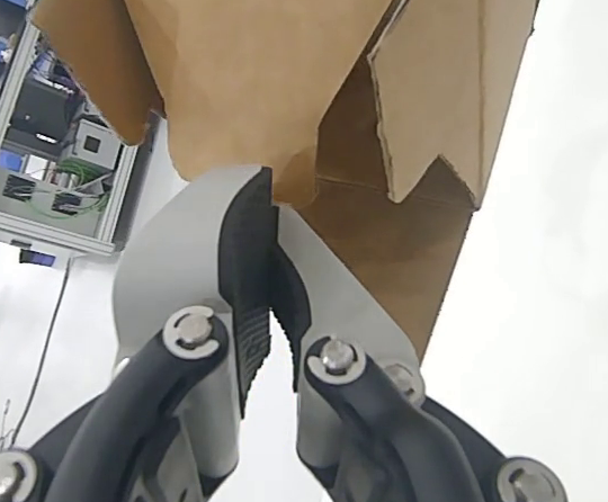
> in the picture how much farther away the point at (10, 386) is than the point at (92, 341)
1.27 m
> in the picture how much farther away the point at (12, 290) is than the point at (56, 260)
1.06 m
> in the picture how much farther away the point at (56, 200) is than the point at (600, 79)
2.44 m
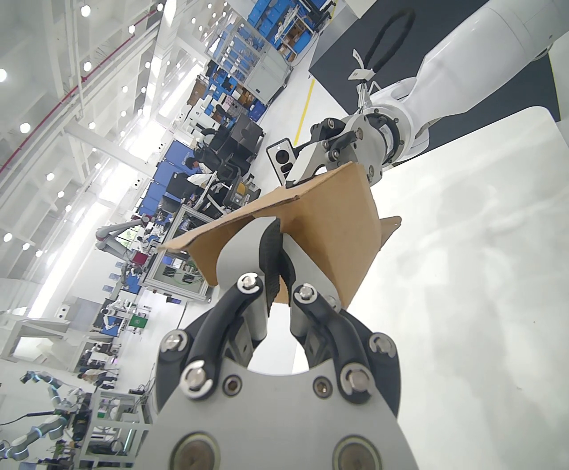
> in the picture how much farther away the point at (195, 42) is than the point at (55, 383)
4.16 m
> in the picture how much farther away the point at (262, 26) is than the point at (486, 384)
4.89 m
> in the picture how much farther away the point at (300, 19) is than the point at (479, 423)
4.78 m
